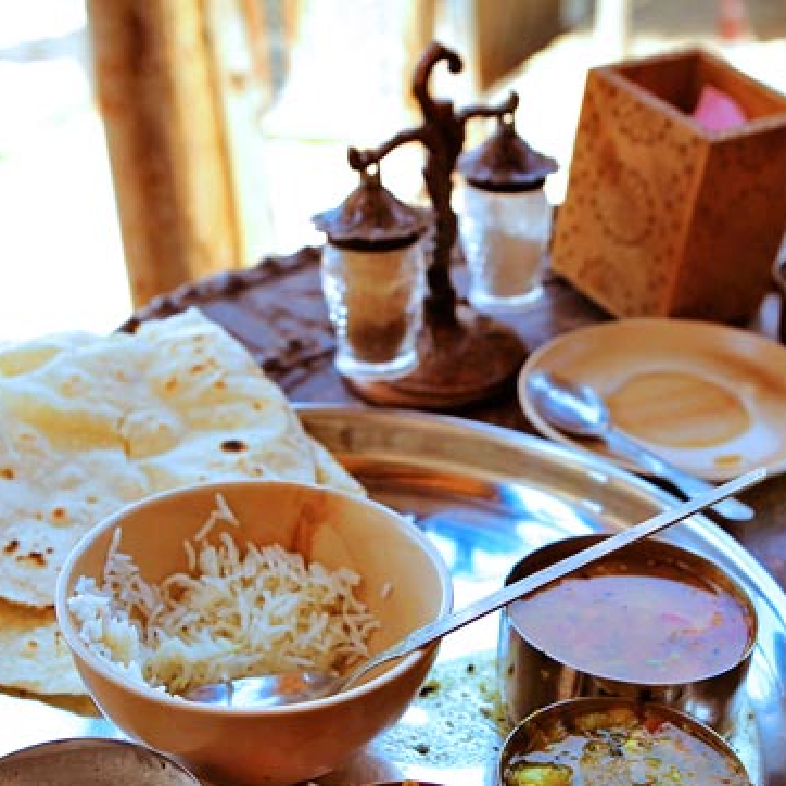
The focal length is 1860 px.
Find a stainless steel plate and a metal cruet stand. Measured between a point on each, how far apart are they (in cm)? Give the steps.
Stainless steel plate: at (441, 745), depth ≈ 59.0 cm
Metal cruet stand: at (446, 318), depth ≈ 76.3 cm
Offset in the image plane ≈ 15.8 cm
Depth offset = 76.3 − 59.0 = 17.3 cm
Total distance = √(offset in the image plane² + depth offset²) = √(15.8² + 17.3²) = 23.4 cm
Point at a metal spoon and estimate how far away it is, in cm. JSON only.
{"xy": [457, 619], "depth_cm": 55.5}
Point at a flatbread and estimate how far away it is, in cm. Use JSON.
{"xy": [55, 476], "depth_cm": 66.5}
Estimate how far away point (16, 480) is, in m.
0.657
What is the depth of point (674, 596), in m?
0.613
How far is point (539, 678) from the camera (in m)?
0.574
